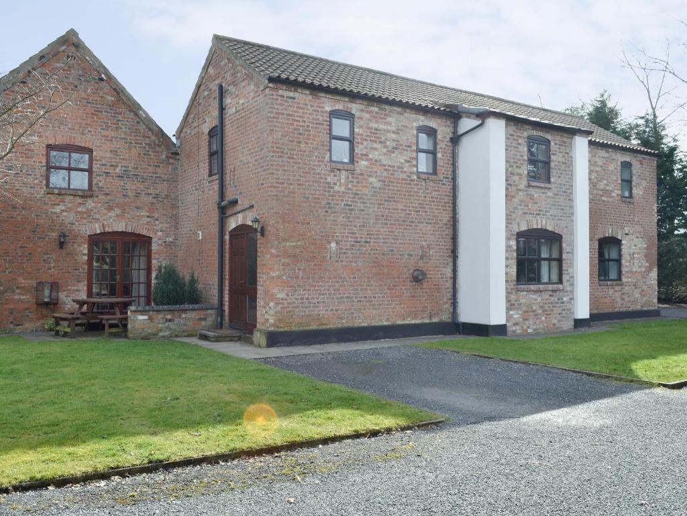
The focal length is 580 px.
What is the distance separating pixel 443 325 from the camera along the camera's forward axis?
1485 centimetres

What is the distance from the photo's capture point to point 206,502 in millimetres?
4145

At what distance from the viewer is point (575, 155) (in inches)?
645

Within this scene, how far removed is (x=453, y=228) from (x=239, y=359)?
7150 millimetres

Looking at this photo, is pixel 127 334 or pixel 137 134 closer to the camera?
pixel 127 334

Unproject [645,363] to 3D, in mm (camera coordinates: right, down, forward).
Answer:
(5206, 1808, 10000)

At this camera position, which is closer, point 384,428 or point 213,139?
point 384,428

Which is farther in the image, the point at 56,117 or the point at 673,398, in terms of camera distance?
the point at 56,117

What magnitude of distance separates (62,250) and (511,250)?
11.8 metres

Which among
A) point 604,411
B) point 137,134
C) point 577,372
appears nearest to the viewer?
point 604,411

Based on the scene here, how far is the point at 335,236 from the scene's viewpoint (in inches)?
520

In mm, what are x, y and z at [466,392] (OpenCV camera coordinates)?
(1679, 1834, 7918)

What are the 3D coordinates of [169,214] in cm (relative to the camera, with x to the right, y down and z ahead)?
(-518, -129, 1728)

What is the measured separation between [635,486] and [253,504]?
115 inches

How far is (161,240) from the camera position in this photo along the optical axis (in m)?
17.2

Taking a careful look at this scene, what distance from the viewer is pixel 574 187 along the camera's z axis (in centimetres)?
1631

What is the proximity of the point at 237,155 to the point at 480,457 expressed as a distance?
10608mm

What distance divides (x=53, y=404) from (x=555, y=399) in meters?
6.17

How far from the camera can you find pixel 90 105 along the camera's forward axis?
16.2 metres

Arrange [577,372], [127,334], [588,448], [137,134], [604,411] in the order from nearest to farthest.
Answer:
1. [588,448]
2. [604,411]
3. [577,372]
4. [127,334]
5. [137,134]

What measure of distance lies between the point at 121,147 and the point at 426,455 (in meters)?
14.3

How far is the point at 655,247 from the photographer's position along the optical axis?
2084 cm

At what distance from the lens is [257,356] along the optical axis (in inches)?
432
